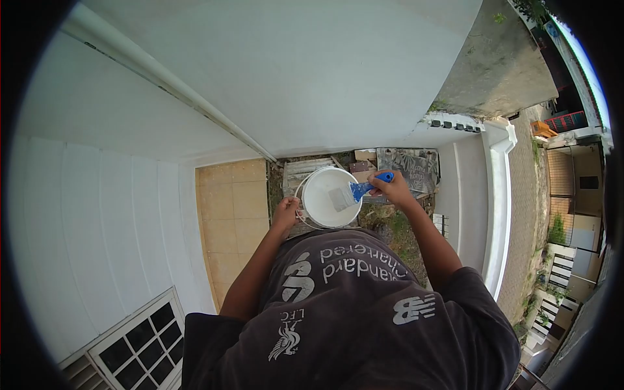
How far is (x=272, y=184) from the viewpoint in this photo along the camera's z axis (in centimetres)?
215.5

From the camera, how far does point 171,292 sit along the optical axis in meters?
1.40

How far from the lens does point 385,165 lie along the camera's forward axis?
2.01 m

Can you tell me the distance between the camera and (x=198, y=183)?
2.06 meters

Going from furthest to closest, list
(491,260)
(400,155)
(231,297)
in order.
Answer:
(400,155)
(491,260)
(231,297)

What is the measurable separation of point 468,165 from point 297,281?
79.26 inches

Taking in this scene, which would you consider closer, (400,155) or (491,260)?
(491,260)

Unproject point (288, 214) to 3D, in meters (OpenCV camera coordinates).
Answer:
(-0.066, 0.042, 0.527)

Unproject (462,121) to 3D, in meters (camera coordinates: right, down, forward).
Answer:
(1.149, -0.598, 1.141)

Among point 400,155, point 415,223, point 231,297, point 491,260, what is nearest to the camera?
point 231,297

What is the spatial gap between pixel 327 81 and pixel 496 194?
1567 mm

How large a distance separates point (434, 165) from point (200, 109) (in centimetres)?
227.7

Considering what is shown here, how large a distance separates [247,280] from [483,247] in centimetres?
188.5

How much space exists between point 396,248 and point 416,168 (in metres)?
0.92

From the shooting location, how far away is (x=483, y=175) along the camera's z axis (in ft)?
4.17

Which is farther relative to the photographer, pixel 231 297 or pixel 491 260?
pixel 491 260

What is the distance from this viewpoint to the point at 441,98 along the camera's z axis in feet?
3.11

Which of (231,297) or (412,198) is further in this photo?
(412,198)

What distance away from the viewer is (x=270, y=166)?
2.15m

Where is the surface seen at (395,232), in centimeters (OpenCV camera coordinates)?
(91.5, 36.7, 206.9)

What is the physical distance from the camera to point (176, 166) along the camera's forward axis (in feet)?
5.39

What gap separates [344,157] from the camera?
2.21m

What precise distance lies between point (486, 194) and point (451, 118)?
72.6 cm
